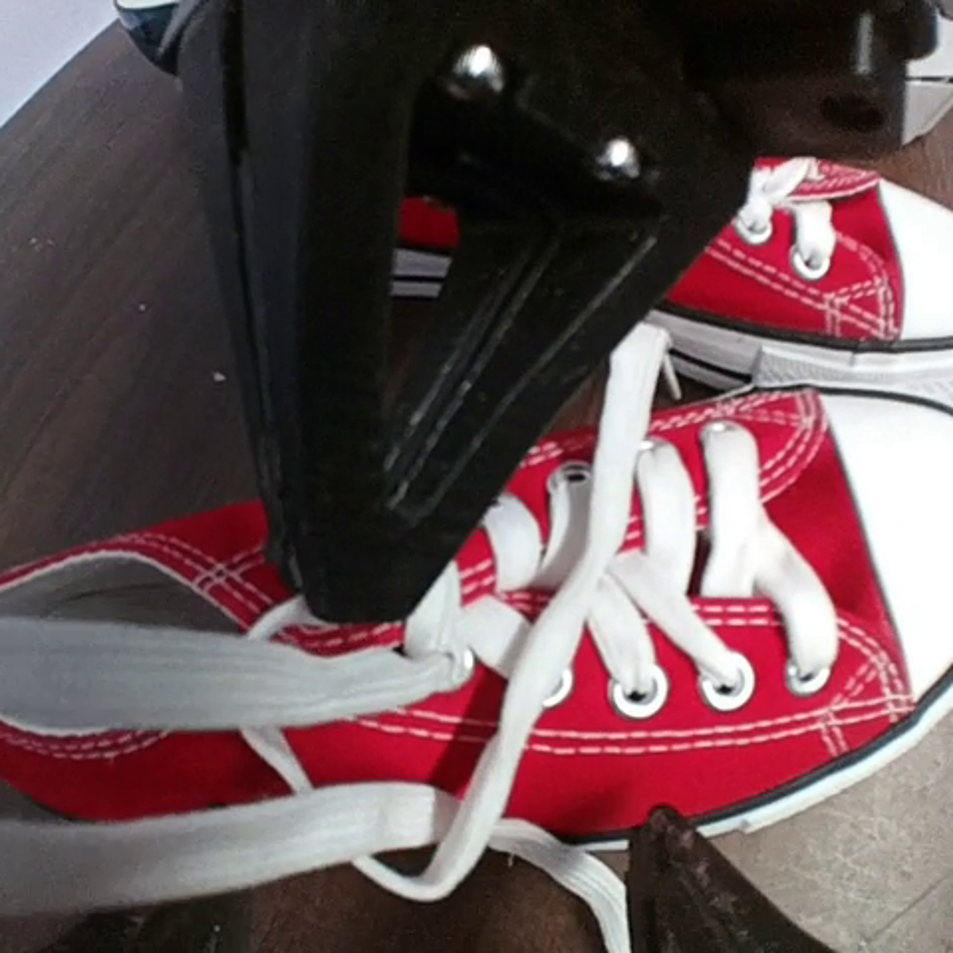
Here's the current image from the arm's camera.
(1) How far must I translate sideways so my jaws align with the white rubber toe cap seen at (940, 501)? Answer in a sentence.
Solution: I need to move sideways to line up with the white rubber toe cap seen at (940, 501), and the move is 9.8 centimetres to the right.
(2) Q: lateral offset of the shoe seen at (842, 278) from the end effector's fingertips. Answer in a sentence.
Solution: Lining my fingers up with the shoe seen at (842, 278) takes a sideways move of 9.4 centimetres to the right.
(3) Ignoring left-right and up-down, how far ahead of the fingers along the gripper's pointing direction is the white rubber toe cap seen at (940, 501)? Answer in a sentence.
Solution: The approach-axis offset between the TCP and the white rubber toe cap seen at (940, 501) is 3.3 centimetres.
